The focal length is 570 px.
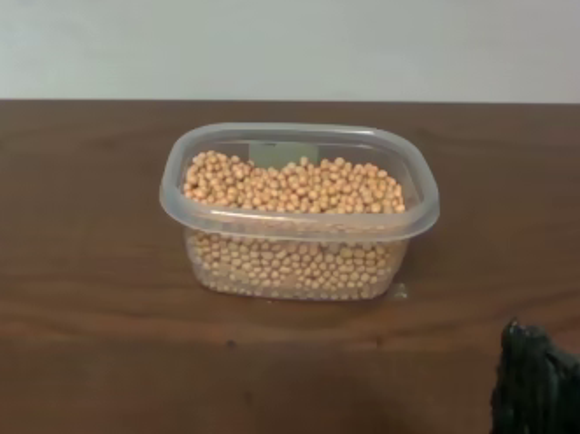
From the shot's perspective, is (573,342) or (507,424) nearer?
(507,424)

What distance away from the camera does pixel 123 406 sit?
281 mm

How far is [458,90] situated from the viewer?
0.642 metres

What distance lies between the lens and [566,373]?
3.26 inches

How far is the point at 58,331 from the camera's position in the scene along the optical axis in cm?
31.7

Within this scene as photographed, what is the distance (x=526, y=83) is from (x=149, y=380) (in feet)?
1.746

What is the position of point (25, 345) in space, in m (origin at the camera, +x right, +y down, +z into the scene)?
(-0.149, 0.073, 0.306)

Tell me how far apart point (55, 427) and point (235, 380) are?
0.093 m

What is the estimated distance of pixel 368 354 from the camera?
12.75 inches

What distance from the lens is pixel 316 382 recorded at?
30.5 centimetres

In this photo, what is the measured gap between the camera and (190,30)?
1.862 ft

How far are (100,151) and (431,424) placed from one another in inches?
13.85

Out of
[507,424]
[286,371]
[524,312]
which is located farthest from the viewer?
[524,312]

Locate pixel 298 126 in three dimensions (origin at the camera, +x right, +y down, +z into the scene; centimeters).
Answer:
(0.5, -6.3, 39.7)

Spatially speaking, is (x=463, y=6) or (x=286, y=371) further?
(x=463, y=6)

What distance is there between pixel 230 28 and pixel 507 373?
21.04 inches

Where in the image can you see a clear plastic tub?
[300,207]

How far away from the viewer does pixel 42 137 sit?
20.19 inches
